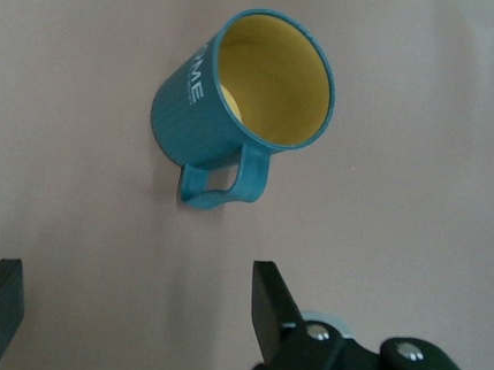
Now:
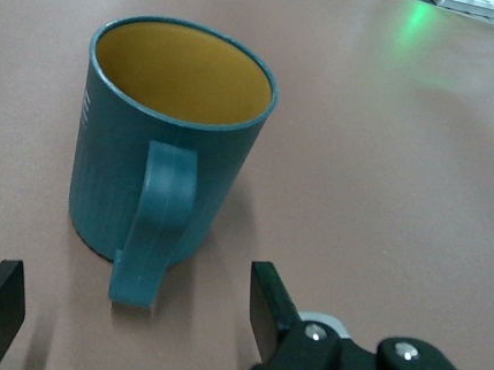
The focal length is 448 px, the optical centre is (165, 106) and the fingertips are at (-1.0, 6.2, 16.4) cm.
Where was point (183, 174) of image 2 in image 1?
[261, 174]
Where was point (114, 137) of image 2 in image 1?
[215, 129]
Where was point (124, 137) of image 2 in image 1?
[223, 132]
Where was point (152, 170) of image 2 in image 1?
[242, 171]
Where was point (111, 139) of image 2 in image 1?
[212, 128]
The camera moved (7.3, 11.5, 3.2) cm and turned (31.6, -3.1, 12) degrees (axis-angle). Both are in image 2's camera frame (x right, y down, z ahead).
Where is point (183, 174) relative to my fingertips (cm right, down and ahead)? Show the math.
Match in image 1: (261, 174)
Lens distortion: small
Corrected for the turn = (261, 174) rotated by (-31.6, 3.1, -12) degrees = (365, 451)
Parallax in y = 451 - 174 = 277 px
Pixels from centre = 451 - 106 = 345 px
Depth = (focal length * move down - pixels from centre * move ahead) / parallax = (448 * 11.5 - 345 * 3.2) / 277 = (5152 - 1104) / 277 = 4048 / 277 = 14.6 cm
Right of the camera = (x - centre x) * depth / focal length = (183 - 165) * 14.6 / 448 = 0.6 cm
Down from the camera = (y - centre y) * depth / focal length = (174 - 106) * 14.6 / 448 = 2.2 cm
Offset = (right, down, depth) - fingertips = (0.6, 2.2, 14.6) - (-1.0, 6.2, 16.4) = (1.6, -4.0, -1.8) cm
Between the fingers? no
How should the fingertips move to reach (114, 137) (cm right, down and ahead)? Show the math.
Match in image 1: (215, 129)
Lens distortion: small
Corrected for the turn = (215, 129) rotated by (-31.6, 3.1, -12) degrees = (288, 396)
Parallax in y = 396 - 137 = 259 px
Pixels from centre = 396 - 106 = 290 px
Depth = (focal length * move down - pixels from centre * move ahead) / parallax = (448 * 11.5 - 290 * 3.2) / 259 = (5152 - 928) / 259 = 4224 / 259 = 16.3 cm
Right of the camera = (x - centre x) * depth / focal length = (114 - 165) * 16.3 / 448 = -1.9 cm
Down from the camera = (y - centre y) * depth / focal length = (137 - 106) * 16.3 / 448 = 1.1 cm
Offset = (right, down, depth) - fingertips = (-1.9, 1.1, 16.3) - (-1.0, 6.2, 16.4) = (-0.9, -5.1, -0.1) cm
Between the fingers? no
